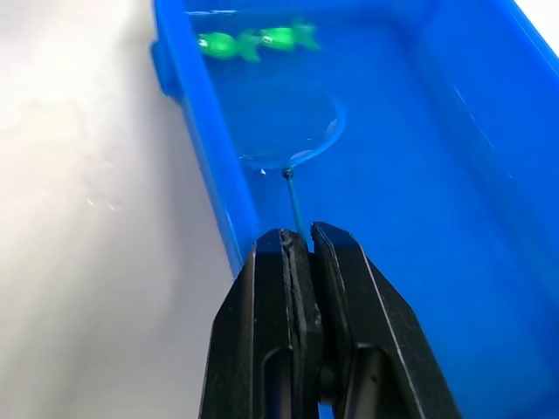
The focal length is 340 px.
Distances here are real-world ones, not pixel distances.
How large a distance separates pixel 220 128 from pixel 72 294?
4.09 inches

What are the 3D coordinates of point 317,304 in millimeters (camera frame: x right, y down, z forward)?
(8, 20, 70)

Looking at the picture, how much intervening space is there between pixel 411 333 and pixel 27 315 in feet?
0.52

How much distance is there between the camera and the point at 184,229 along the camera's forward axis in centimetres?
17.3

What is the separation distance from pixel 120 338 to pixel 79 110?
0.13 m

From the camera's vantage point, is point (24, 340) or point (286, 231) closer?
point (286, 231)

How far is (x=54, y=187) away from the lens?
0.562ft

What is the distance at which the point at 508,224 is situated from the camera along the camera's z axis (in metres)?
0.21

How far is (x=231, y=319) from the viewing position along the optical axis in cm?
6.1

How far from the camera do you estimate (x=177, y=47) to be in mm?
133

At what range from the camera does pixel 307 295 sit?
0.213 feet

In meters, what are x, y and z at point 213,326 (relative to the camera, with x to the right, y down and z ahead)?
(-0.012, 0.022, 0.061)

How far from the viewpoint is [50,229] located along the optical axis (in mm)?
163

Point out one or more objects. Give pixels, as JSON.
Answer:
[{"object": "net", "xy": [293, 131]}]

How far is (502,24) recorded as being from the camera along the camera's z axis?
0.20 metres

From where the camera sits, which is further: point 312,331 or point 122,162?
point 122,162

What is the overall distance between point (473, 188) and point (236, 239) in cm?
17.5
